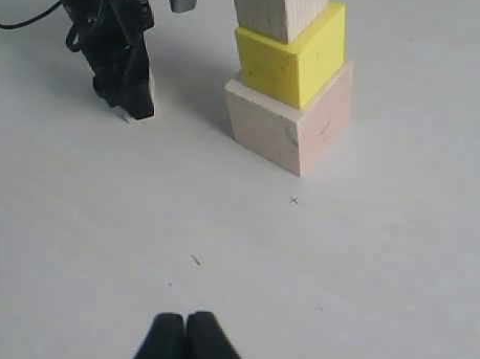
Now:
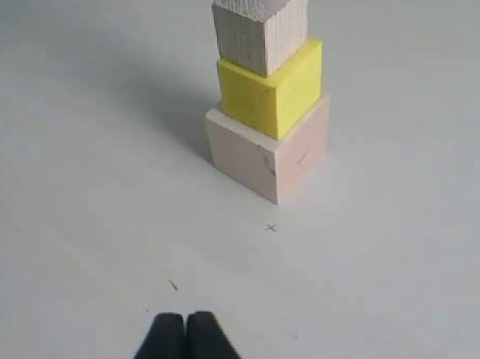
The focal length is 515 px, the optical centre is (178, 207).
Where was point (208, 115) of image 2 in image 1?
[227, 87]
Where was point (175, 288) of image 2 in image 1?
[198, 263]
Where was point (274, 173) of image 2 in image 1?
[296, 144]
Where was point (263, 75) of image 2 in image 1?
[284, 42]
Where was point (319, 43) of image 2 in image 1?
[341, 6]
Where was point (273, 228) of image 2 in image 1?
[295, 201]
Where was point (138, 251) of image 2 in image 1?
[160, 227]
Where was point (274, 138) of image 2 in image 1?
[295, 108]
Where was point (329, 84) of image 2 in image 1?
[352, 50]
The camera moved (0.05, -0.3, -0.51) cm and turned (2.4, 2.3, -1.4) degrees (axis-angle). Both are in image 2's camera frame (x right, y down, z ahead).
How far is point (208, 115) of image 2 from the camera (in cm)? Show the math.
Same point in image 1: (227, 87)
Lens distortion: small
Corrected for the turn = (227, 87) rotated by (-2.4, -2.3, 1.4) degrees = (208, 111)
Disparity in y = 111 - 115 = -4 px, too small to triangulate
Depth by eye ≈ 47.8 cm
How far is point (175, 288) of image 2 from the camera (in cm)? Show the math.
Same point in image 1: (198, 263)
Lens distortion: small
Corrected for the turn = (198, 263) rotated by (-2.4, -2.3, 1.4) degrees = (176, 285)
Disparity in y = 285 - 288 = -3 px, too small to triangulate
Depth by eye ≈ 47.4 cm
